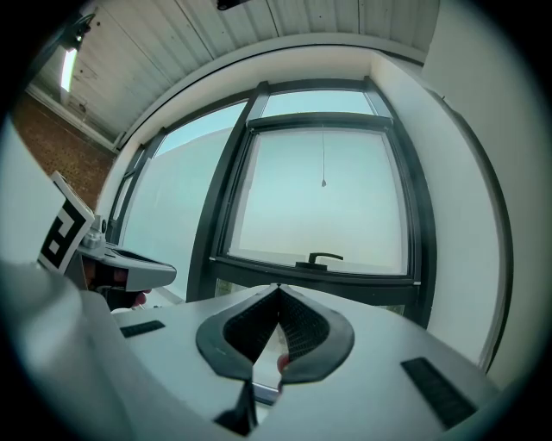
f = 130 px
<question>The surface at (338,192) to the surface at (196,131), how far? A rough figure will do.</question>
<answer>1446 mm.</answer>
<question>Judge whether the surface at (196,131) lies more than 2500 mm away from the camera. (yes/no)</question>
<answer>No.</answer>
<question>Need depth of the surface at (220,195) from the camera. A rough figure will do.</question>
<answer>565 mm.</answer>
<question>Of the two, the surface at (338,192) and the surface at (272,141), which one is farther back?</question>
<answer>The surface at (272,141).</answer>
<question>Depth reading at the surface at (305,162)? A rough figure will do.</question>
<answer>619 mm.</answer>
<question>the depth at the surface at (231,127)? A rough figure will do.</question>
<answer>860 mm.</answer>
